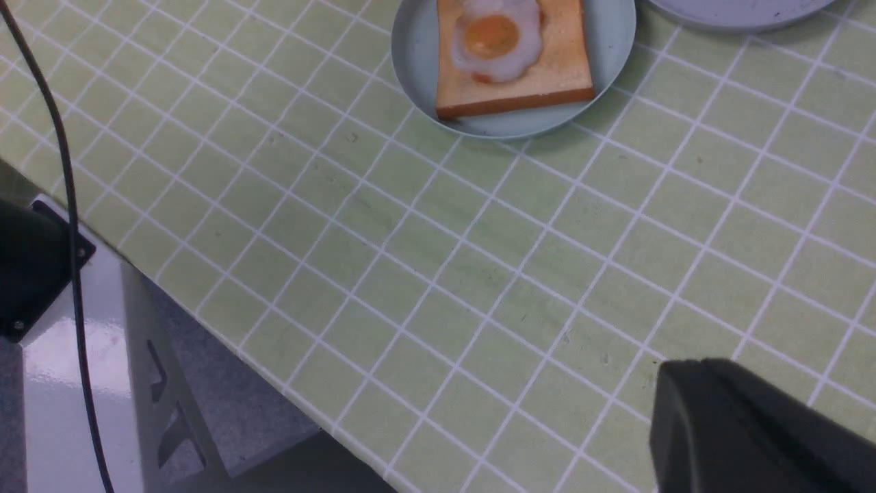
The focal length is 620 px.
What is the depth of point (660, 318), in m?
0.406
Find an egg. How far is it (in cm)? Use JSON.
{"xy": [497, 31], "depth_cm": 46.7}
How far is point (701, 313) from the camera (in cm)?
40.2
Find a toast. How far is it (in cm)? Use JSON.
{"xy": [555, 83], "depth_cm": 45.0}
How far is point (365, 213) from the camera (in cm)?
47.5
